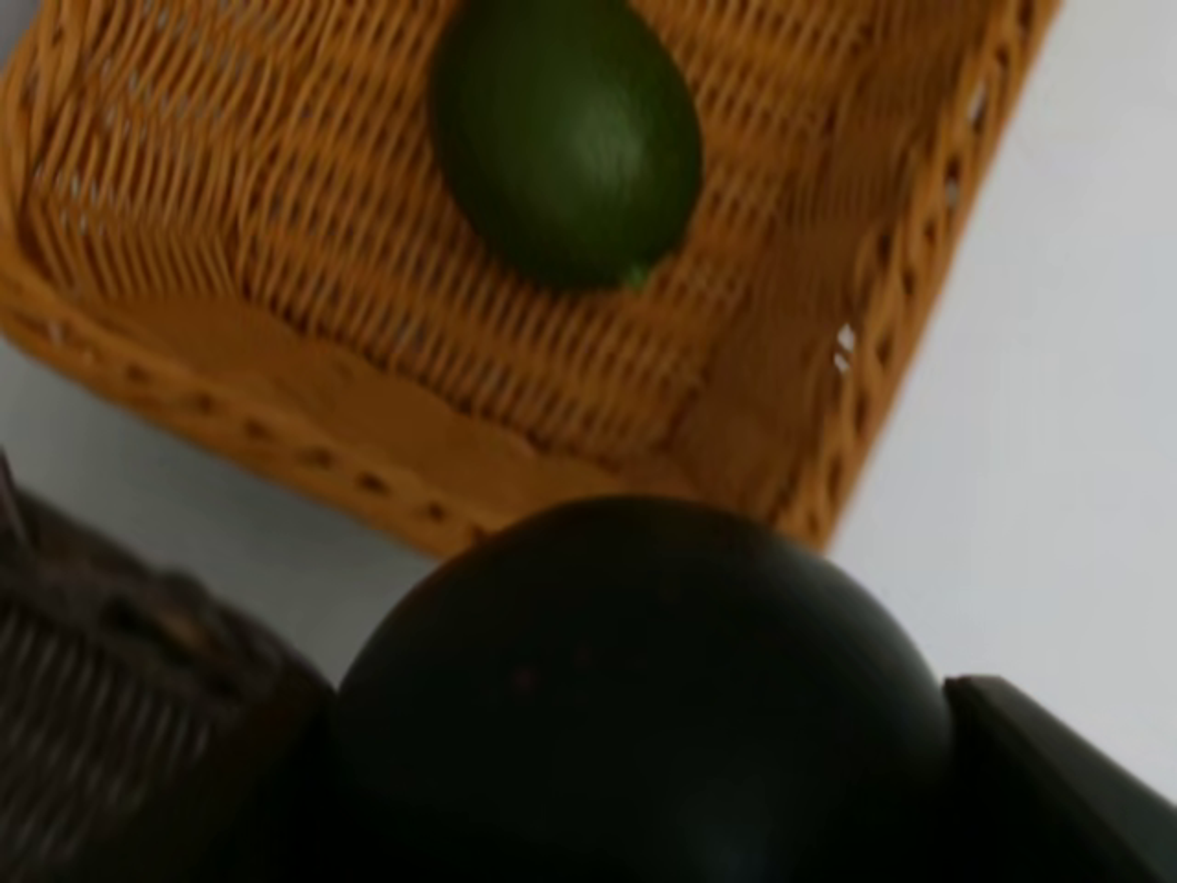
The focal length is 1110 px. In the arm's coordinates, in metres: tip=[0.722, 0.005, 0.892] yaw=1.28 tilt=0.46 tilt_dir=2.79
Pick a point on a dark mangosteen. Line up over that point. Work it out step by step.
Dark mangosteen: pixel (635, 683)
Going straight down, the gripper lands at: (628, 720)
Error right in the picture ≈ -0.001 m
Error up in the picture ≈ 0.011 m
Picture right, in the arm's axes = (cos(yaw), sin(yaw)) = (cos(1.28), sin(1.28)) = (0.287, 0.958)
Picture up, in the arm's axes = (-sin(yaw), cos(yaw)) = (-0.958, 0.287)
Move = error right · picture right + error up · picture up = -0.001 · (0.287, 0.958) + 0.011 · (-0.958, 0.287) = (-0.011, 0.002) m
Target = tip + move = (0.722, 0.005) + (-0.011, 0.002) = (0.711, 0.007) m
Length of the move = √((-0.011)² + 0.002²) = 0.011 m
Lined up before moving (within 0.02 m)? 0.011 < 0.02, so yes
